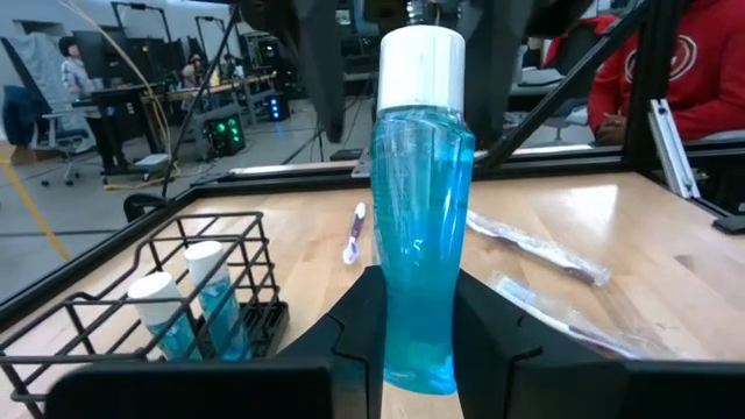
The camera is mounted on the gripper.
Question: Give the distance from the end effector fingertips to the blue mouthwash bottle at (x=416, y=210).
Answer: Distance from the claw tips to the blue mouthwash bottle at (x=416, y=210) is estimated at 28 millimeters.

